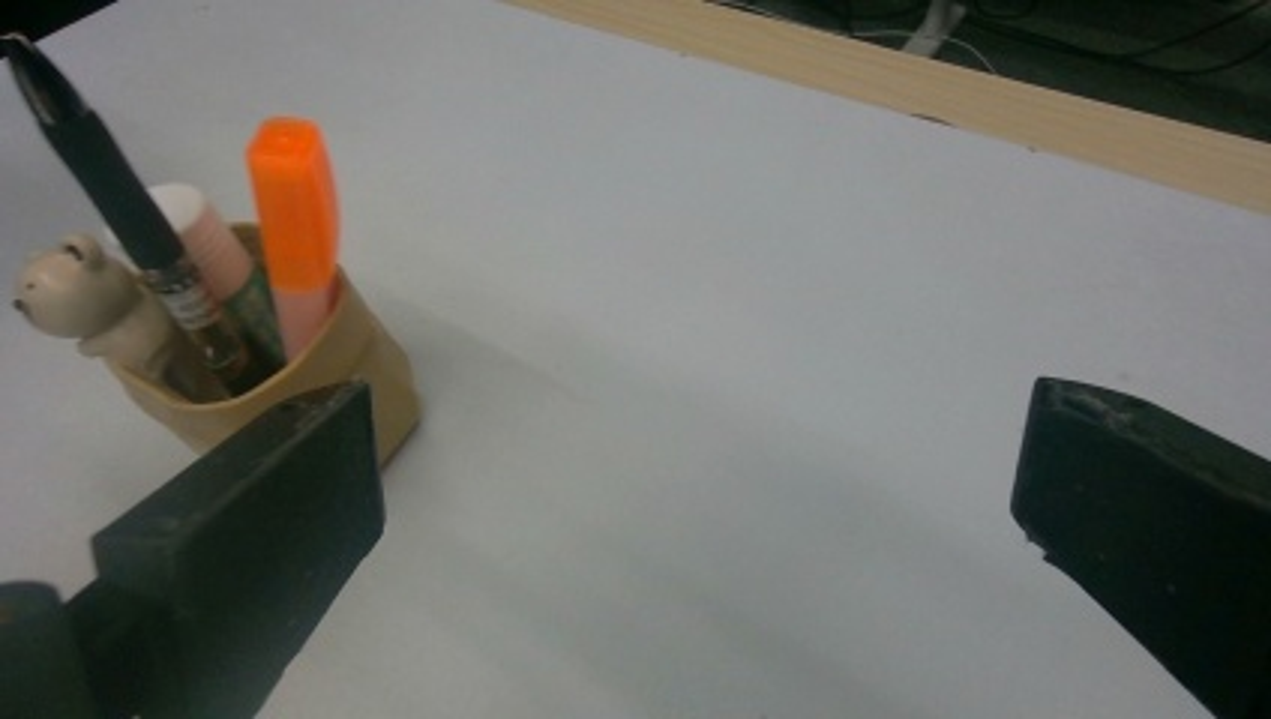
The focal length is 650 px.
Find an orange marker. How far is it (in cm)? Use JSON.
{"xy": [289, 166], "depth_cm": 15.7}
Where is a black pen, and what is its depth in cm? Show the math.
Location: (76, 133)
Opposite edges: (109, 224), (148, 196)
Size in pixels = √((148 - 109)² + (224 - 196)²) = 48 px
Real size ≈ 1.1 cm
Distance from the camera = focal length · real size / size in pixels = 650 · 1.1 / 48 = 14.9 cm
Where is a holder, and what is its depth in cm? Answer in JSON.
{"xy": [355, 352], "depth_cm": 19.9}
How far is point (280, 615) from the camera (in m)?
0.069
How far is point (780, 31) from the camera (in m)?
0.443
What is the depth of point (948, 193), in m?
0.313
